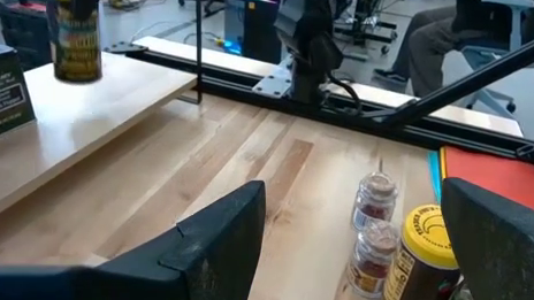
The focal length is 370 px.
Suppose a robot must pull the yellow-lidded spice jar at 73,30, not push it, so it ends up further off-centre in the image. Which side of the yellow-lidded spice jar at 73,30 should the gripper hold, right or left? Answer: left
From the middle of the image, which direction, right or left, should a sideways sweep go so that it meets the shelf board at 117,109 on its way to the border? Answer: left
